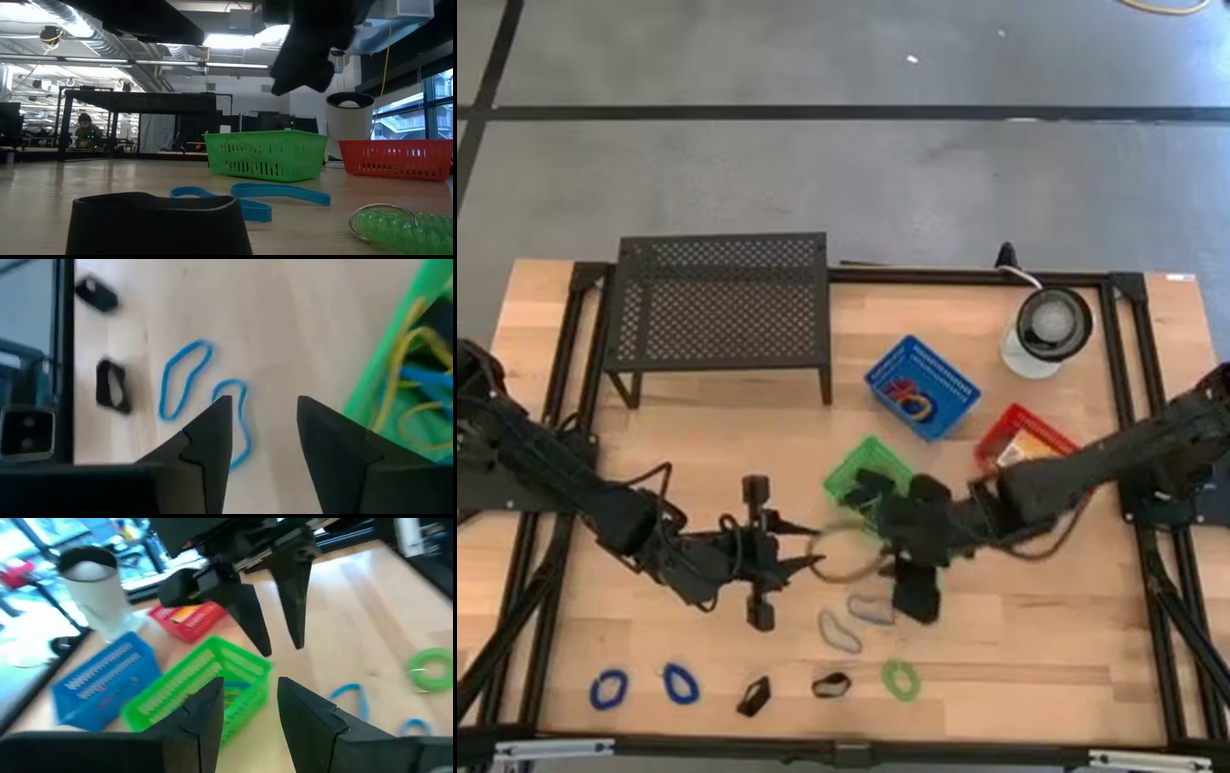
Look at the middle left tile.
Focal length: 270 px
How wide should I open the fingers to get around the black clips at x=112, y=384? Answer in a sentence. The physical width of the black clips at x=112, y=384 comes out to 0.026 meters.
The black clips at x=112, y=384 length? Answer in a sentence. The true length of the black clips at x=112, y=384, not its pixel size, is 0.042 meters.
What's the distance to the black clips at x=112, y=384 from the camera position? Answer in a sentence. The image puts the black clips at x=112, y=384 at a depth of 0.247 meters.
